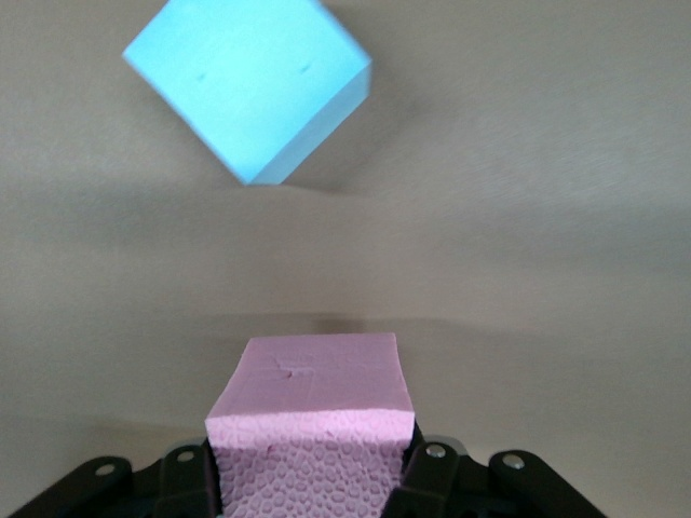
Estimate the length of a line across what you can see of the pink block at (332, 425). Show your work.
Real span ~ 5.8 cm
Opposite edges: (206, 429), (412, 424)
Span in the image = sqrt((412 - 206)**2 + (429 - 424)**2) = 206 px
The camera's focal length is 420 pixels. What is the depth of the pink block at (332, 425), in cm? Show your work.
Distance from the camera = focal length * real span / span in the image = 420 * 5.8 / 206 = 11.8 cm
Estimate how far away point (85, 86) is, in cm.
20.2
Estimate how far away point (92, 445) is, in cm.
23.5
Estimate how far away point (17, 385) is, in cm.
23.1
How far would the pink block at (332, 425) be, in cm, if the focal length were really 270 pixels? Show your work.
Distance from the camera = focal length * real span / span in the image = 270 * 5.8 / 206 = 7.6 cm
